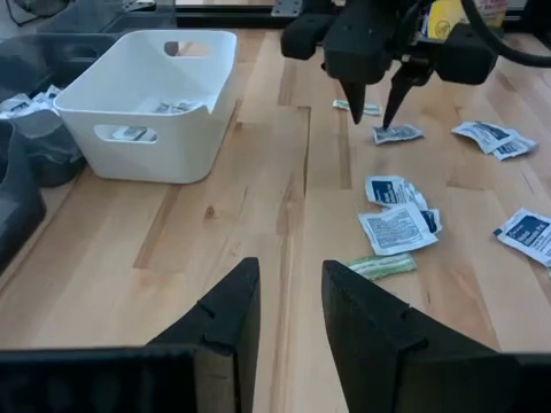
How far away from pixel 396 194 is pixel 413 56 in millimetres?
122

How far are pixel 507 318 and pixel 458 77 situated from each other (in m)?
0.188

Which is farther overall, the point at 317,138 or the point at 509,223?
the point at 317,138

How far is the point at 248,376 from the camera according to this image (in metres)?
0.080

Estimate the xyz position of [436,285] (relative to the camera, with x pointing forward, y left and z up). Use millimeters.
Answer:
(292, -125, -61)

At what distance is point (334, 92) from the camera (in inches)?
20.03

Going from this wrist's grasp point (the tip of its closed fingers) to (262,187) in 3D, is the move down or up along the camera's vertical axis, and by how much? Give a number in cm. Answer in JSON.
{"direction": "up", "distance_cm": 3.9}

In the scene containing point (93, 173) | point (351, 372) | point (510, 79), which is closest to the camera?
point (351, 372)

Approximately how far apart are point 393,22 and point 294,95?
0.770 feet

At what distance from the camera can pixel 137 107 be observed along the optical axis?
47.5cm

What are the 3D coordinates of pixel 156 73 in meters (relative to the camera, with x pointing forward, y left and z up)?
(0.481, 0.156, 0.174)

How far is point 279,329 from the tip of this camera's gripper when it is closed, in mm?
171

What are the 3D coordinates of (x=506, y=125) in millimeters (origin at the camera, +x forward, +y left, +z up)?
(449, -273, 96)

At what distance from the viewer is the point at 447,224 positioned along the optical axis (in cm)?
33.6

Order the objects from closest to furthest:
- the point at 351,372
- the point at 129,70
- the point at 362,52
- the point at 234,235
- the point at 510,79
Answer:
the point at 351,372 < the point at 362,52 < the point at 234,235 < the point at 129,70 < the point at 510,79

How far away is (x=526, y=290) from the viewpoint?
0.944ft

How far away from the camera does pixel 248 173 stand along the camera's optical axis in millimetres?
389

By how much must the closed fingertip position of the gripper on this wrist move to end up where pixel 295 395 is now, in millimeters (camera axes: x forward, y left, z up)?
(125, -7, -100)

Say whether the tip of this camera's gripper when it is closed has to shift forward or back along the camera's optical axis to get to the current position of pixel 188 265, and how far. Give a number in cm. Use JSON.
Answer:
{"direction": "forward", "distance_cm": 19.7}

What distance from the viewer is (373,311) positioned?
2.92 inches

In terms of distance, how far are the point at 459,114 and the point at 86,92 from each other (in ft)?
1.424

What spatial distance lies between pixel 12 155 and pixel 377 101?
16.18 inches

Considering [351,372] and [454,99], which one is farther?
[454,99]

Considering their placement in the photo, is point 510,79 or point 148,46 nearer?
point 148,46

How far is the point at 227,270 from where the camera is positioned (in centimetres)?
30.3

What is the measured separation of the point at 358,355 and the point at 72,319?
0.264 meters

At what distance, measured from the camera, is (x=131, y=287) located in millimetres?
292
